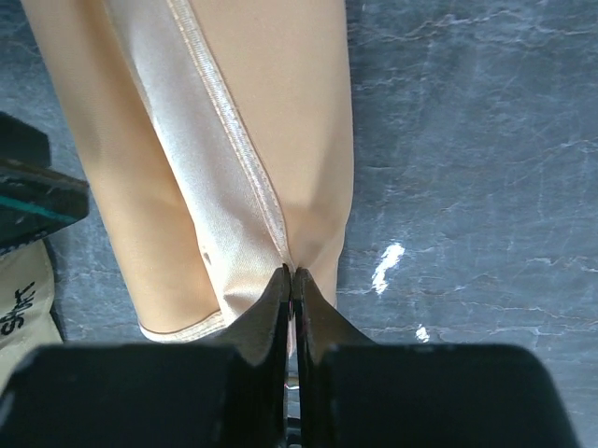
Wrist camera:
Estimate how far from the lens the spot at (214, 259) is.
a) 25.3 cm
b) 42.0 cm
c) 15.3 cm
c

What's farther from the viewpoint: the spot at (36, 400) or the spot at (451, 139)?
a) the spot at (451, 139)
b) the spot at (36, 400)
a

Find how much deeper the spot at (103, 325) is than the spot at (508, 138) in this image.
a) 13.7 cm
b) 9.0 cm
b

